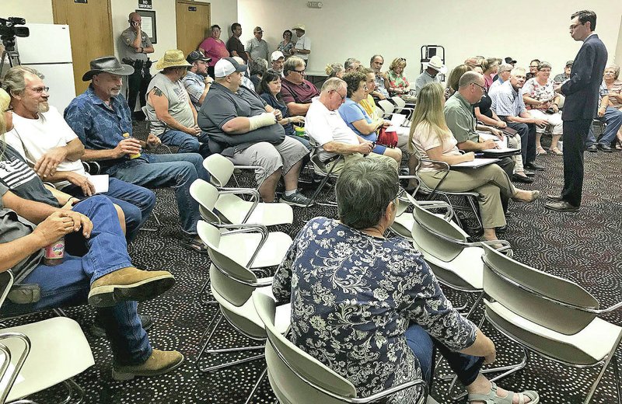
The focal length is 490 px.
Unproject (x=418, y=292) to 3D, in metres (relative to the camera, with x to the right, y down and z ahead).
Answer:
(0.30, 0.26, 1.40)

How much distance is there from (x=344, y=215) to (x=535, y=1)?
1072 centimetres

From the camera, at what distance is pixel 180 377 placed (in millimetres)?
2199

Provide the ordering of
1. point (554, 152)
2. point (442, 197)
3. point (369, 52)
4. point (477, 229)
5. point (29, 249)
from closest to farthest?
1. point (29, 249)
2. point (477, 229)
3. point (442, 197)
4. point (554, 152)
5. point (369, 52)

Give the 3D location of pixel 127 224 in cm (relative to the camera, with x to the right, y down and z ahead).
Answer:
(-102, 12, 274)

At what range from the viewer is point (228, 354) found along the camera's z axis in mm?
2371

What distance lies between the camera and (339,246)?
140 cm

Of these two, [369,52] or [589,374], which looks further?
[369,52]

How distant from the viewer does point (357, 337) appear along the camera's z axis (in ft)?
4.42

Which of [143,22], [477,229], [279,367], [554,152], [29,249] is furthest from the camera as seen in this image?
[143,22]

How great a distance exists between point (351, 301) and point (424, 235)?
136cm

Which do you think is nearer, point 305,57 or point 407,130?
point 407,130

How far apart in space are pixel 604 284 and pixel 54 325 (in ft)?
10.5

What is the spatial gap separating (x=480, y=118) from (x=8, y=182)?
5.09 metres

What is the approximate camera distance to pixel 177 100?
4.62 metres

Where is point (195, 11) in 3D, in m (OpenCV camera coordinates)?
(-2.39, -3.95, 10.20)

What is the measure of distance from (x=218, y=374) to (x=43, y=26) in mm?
6036

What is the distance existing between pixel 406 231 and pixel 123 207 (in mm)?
1640

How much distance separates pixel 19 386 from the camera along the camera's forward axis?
1.43 meters

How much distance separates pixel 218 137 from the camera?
4.03m

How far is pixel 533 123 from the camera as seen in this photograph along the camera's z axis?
655cm

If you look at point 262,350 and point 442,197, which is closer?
point 262,350

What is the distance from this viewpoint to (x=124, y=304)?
1958 millimetres
